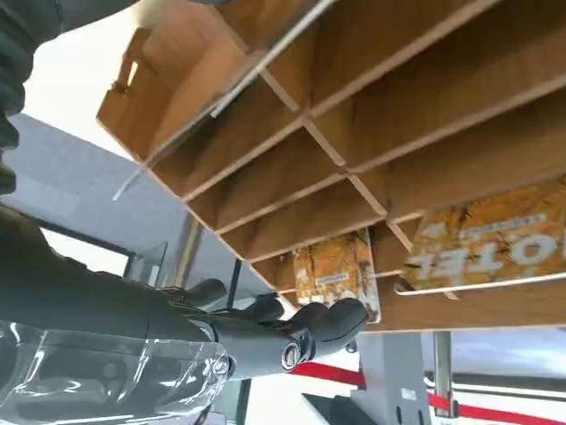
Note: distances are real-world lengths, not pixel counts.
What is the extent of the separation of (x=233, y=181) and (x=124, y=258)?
307.7 centimetres

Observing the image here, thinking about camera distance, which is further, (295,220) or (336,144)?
(295,220)

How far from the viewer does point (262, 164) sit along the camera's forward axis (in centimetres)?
20.6

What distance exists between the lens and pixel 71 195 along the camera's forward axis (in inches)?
89.95

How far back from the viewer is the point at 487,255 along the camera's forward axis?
0.355ft

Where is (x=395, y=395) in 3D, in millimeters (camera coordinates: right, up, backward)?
(343, -556, -1162)

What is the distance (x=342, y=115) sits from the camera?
0.15 m

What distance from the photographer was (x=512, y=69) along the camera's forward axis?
0.11 m

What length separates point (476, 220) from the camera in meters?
0.12

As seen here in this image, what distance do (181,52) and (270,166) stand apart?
77 millimetres

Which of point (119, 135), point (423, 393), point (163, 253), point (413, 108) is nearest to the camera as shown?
point (413, 108)

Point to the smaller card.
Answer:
[336, 270]

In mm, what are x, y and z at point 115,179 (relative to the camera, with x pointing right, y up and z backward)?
(-905, 179, -2038)

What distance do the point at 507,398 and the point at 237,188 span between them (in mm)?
7804

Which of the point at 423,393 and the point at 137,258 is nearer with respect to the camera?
the point at 423,393

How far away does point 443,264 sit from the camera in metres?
0.12

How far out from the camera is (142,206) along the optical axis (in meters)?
2.29

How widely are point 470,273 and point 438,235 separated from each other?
0.072ft
